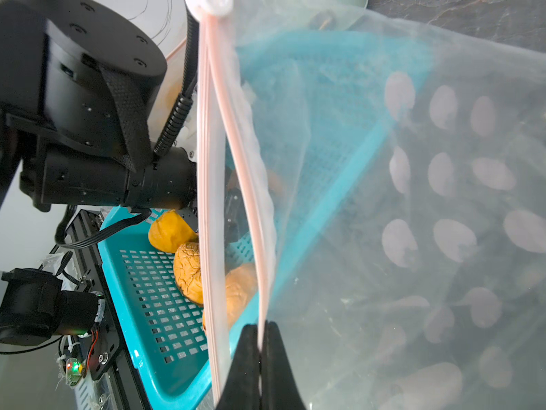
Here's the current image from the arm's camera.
Prompt: distance from camera to the spot at (102, 59)?
Options: 0.048 m | 0.467 m | 0.219 m | 0.103 m
Response: 0.103 m

Prompt: Please compute the straight-line distance between the spot at (102, 59) and the spot at (45, 50).
Options: 0.049 m | 0.030 m | 0.018 m | 0.080 m
Response: 0.030 m

Prompt: I need to know if the spot at (23, 26) is closer than 0.2 m to the camera.
Options: Yes | No
Response: Yes

Prompt: Which of the spot at (45, 50) and the spot at (96, 256) is the camera farther from?
Options: the spot at (45, 50) | the spot at (96, 256)
Response: the spot at (96, 256)

Prompt: I need the actual distance from the spot at (96, 256) to the spot at (23, 26), not the on-screen one.
Options: 0.999 m | 0.494 m
Response: 0.494 m

Prompt: Compute the depth of the spot at (165, 299) in camera coordinates.
Options: 0.262 m | 0.421 m
Response: 0.262 m

